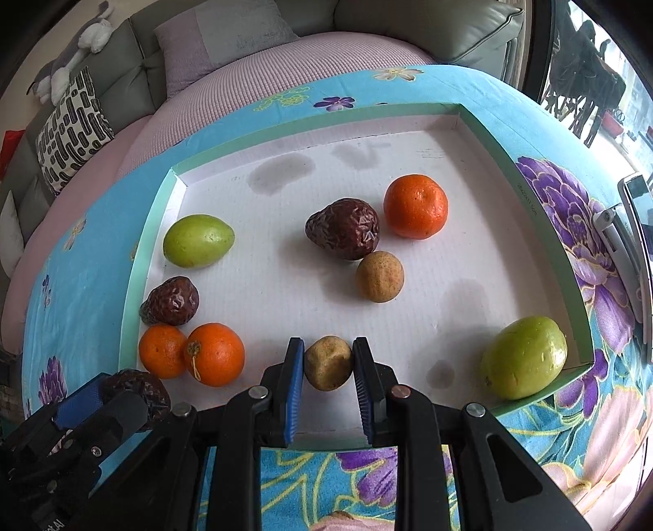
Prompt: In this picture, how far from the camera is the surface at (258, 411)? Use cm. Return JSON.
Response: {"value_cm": 7.3}

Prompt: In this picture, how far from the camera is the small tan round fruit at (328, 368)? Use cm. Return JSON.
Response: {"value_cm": 11.0}

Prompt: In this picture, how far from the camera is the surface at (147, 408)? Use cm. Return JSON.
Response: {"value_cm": 9.4}

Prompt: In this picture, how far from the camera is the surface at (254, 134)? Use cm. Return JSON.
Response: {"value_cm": 19.3}

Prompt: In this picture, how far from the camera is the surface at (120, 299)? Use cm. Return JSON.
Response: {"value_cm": 18.8}

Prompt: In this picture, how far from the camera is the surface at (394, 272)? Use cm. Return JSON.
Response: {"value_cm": 12.2}

